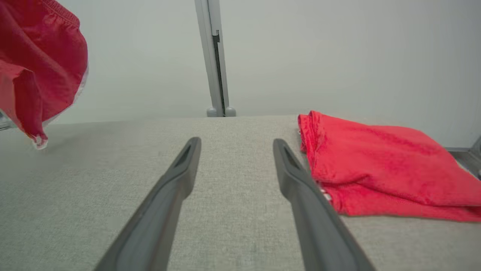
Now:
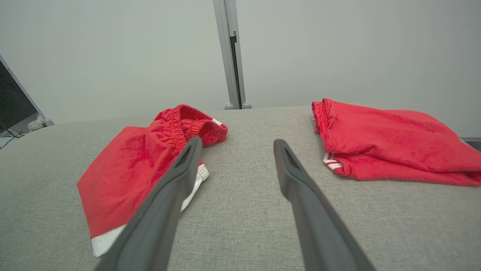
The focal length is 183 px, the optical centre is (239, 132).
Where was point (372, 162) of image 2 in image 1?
[365, 193]
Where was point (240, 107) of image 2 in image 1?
[223, 111]
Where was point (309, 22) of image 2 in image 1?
[297, 24]
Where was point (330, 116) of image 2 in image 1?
[319, 135]
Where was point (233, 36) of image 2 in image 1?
[216, 35]
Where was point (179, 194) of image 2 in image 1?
on the gripper
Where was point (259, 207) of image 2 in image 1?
[231, 255]
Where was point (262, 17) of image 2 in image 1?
[248, 15]
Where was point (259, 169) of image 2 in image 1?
[235, 199]
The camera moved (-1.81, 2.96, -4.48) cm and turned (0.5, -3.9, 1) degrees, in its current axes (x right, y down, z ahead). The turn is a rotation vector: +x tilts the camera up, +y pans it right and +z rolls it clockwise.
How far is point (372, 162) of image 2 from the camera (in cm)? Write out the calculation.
Same point in image 1: (365, 193)
Lens distortion: small
Without the rotation = (365, 193) rotated by (-0.5, 3.9, -1) degrees = (386, 196)
Parallax in y = 196 − 162 = 34 px
Pixels from centre = 196 − 132 = 64 px
Depth = (focal length × move down − pixels from centre × move ahead) / parallax = (183 × 2.96 − 64 × (-4.48)) / 34 = (541.68 − (-286.72)) / 34 = 828.4 / 34 = 24.4 cm
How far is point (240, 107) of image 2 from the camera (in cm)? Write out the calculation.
Same point in image 1: (223, 111)
Lens distortion: small
Without the rotation = (223, 111) rotated by (-0.5, 3.9, -1) degrees = (235, 113)
Parallax in y = 113 − 107 = 6 px, too small to triangulate
Estimated depth ≈ 76.0 cm
